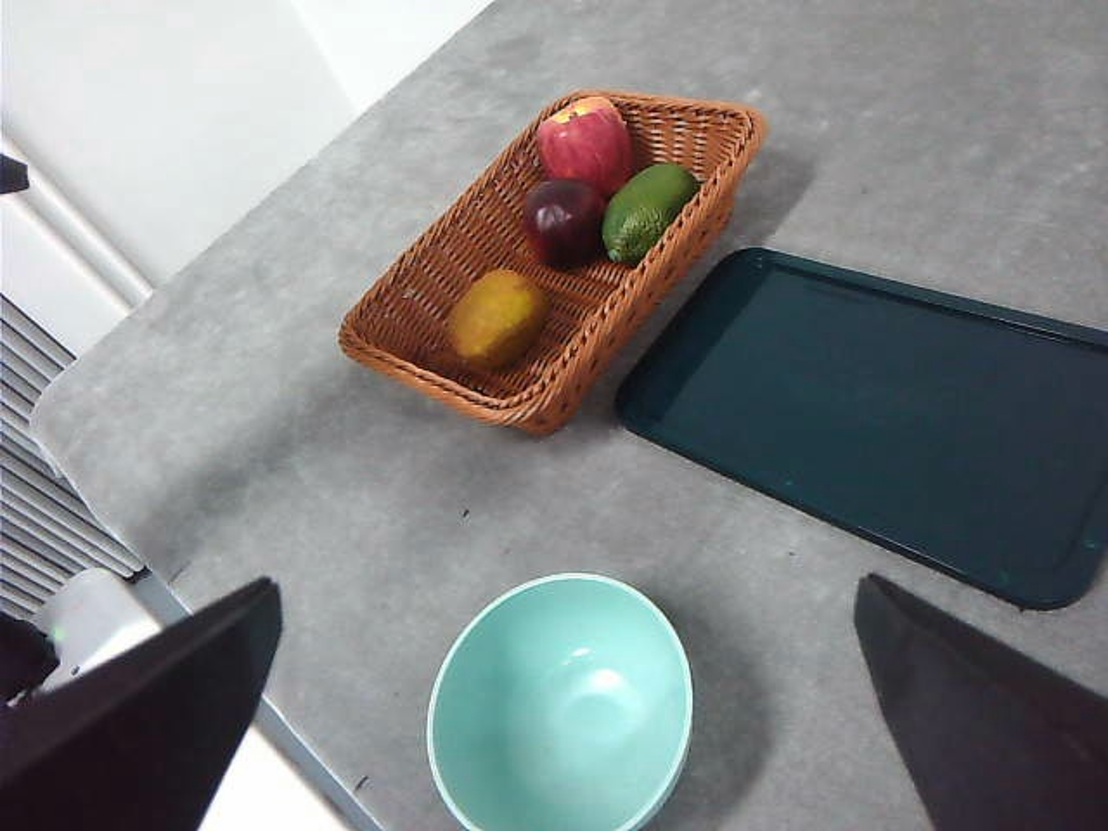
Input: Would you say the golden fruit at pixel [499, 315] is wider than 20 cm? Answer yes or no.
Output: No.
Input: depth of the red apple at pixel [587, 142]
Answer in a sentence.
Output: Seen from the camera, the red apple at pixel [587, 142] lies at a depth of 55.9 cm.
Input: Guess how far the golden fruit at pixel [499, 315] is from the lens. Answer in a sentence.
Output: The camera sees the golden fruit at pixel [499, 315] at a depth of 50.4 cm.
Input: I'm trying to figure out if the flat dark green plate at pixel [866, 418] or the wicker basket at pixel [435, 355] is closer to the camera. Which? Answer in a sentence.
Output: Of the flat dark green plate at pixel [866, 418] and the wicker basket at pixel [435, 355], the one in front from the camera's view is the flat dark green plate.
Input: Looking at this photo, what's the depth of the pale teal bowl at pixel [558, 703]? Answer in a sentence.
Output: The depth of the pale teal bowl at pixel [558, 703] is 38.7 cm.
